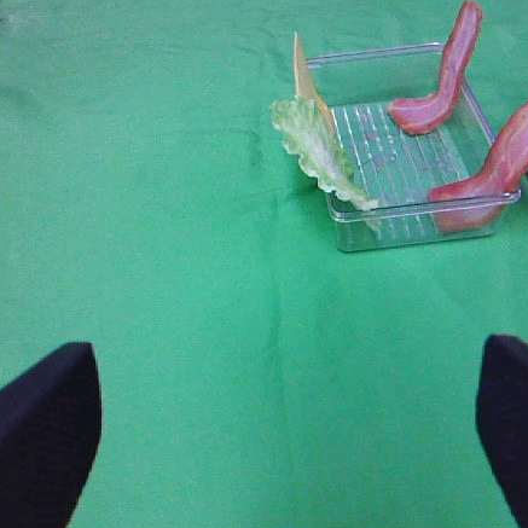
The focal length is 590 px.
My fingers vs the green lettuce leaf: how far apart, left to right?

Right by 1.3 centimeters

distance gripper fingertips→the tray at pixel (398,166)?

Approx. 40.3 centimeters

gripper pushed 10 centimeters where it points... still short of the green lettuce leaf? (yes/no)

Yes

